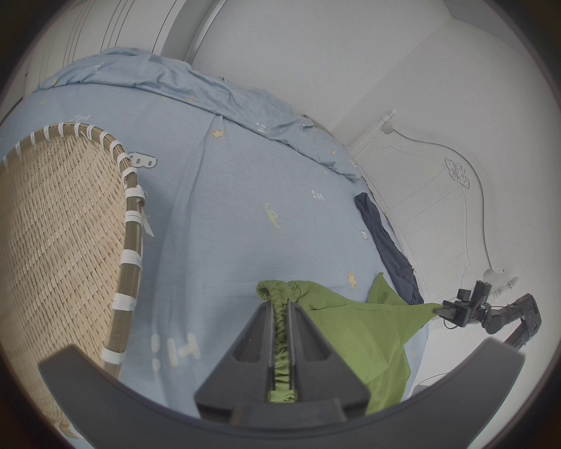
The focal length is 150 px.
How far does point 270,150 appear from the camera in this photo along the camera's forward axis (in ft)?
1.34

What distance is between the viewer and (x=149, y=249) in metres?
0.13

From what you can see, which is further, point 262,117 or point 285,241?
point 262,117

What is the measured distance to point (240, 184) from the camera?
0.862 feet

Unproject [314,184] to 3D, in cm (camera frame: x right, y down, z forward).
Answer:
(10.5, -12.4, 45.1)

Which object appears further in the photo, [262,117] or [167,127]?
[262,117]

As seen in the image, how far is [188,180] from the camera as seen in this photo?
7.87 inches

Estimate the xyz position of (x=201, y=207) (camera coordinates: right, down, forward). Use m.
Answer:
(-0.108, -0.024, 0.193)

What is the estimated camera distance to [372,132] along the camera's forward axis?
101.1 centimetres

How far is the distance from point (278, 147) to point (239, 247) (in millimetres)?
379

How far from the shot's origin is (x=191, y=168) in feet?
0.70

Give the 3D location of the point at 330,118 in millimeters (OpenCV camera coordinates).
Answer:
(540, -1154, 1391)

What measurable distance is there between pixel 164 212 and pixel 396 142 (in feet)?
4.39

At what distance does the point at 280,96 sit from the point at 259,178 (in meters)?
1.35

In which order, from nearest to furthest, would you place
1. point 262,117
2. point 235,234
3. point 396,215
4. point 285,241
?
point 235,234, point 285,241, point 262,117, point 396,215

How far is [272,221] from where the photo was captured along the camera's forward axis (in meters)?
0.26

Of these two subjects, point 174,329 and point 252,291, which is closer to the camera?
point 174,329

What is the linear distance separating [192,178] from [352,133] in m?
1.59

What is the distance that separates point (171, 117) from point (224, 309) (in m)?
0.39

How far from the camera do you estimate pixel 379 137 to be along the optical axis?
3.190 feet

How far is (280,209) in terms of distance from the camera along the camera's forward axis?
0.29 metres

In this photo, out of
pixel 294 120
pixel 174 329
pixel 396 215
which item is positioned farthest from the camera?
pixel 396 215

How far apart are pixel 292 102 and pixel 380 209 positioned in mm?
1223
